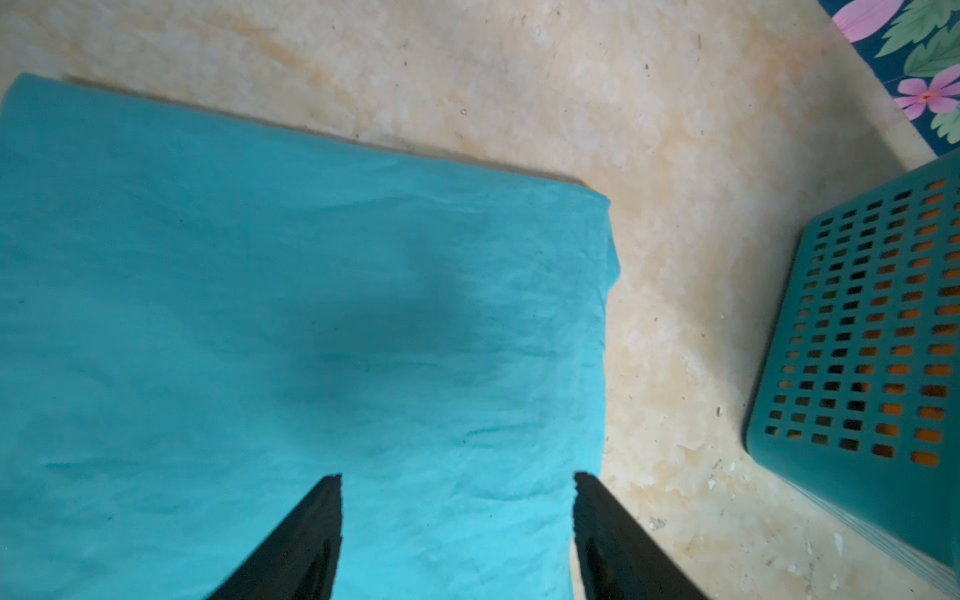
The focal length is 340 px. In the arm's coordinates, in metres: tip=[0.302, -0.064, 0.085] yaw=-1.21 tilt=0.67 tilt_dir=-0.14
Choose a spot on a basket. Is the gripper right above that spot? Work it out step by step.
Basket: at (851, 430)
Going straight down, the gripper lands at: (422, 433)
Error right in the picture ≈ 0.237 m
Error up in the picture ≈ -0.008 m
Picture right, in the arm's axes = (cos(yaw), sin(yaw)) = (cos(-1.21), sin(-1.21)) = (0.353, -0.936)
Picture up, in the arm's axes = (-sin(yaw), cos(yaw)) = (0.936, 0.353)
Move = error right × picture right + error up × picture up = 0.237 × (0.353, -0.936) + (-0.008) × (0.936, 0.353) = (0.076, -0.225) m
Target = tip + move = (0.302, -0.064) + (0.076, -0.225) = (0.378, -0.289) m
Distance to move = √(0.076² + (-0.225)²) = 0.237 m
Lined up (within 0.02 m)? 0.237 ≥ 0.02, so no
